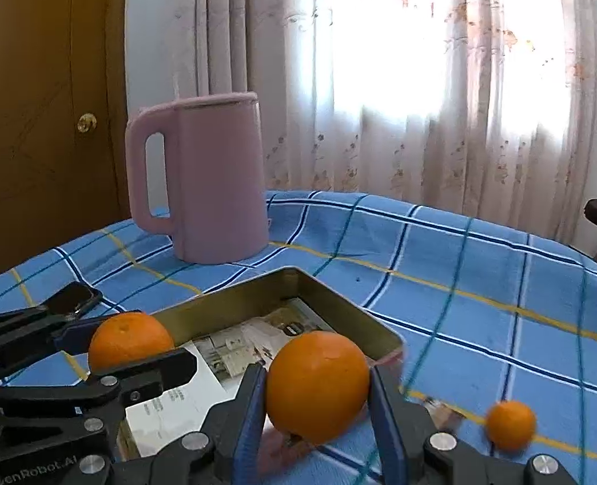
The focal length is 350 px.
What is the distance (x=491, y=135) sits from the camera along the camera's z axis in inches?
54.28

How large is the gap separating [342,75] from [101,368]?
113.1 centimetres

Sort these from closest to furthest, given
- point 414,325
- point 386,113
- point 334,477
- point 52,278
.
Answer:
point 334,477
point 414,325
point 52,278
point 386,113

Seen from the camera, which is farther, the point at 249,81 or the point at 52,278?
the point at 249,81

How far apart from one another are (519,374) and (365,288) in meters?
0.191

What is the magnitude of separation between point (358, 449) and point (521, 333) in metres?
0.209

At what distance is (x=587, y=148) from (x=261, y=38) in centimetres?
208.5

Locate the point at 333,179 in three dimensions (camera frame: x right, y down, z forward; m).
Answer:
(0.118, -0.214, 1.181)

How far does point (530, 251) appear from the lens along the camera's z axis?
340 millimetres

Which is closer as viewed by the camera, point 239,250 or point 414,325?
point 414,325

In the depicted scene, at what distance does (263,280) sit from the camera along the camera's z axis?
32.1cm

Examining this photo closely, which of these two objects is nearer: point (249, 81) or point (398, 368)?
point (398, 368)

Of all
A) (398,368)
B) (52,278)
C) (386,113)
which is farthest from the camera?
(386,113)

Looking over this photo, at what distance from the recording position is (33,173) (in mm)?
817

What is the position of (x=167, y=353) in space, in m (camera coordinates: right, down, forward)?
(-0.061, 0.049, 0.147)

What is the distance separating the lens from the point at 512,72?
4.286 feet

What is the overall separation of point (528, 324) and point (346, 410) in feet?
0.984

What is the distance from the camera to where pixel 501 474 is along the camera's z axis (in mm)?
59

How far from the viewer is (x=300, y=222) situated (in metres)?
0.513

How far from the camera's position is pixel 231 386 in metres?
0.251

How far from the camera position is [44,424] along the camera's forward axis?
0.271ft

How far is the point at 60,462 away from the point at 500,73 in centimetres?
175.2

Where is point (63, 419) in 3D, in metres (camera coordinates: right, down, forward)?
(-0.082, 0.057, 0.089)
